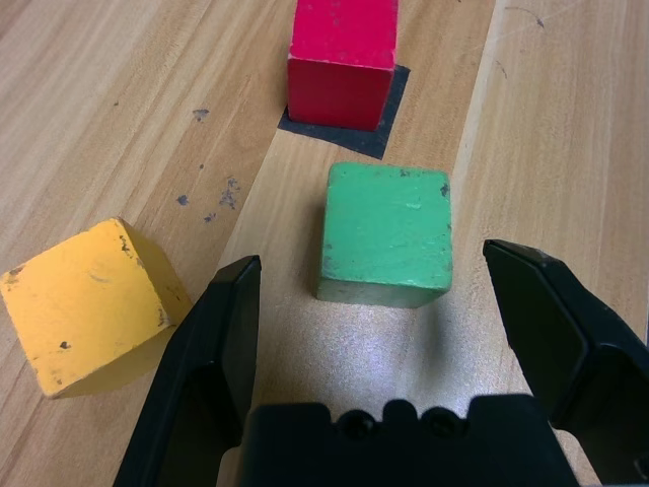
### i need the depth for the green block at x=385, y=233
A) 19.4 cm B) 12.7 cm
B

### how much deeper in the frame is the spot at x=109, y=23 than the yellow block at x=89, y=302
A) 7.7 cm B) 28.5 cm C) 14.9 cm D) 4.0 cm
A

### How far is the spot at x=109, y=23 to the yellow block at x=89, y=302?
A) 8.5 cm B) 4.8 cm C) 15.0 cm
C

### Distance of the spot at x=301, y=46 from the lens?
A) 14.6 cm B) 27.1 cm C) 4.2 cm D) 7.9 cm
A

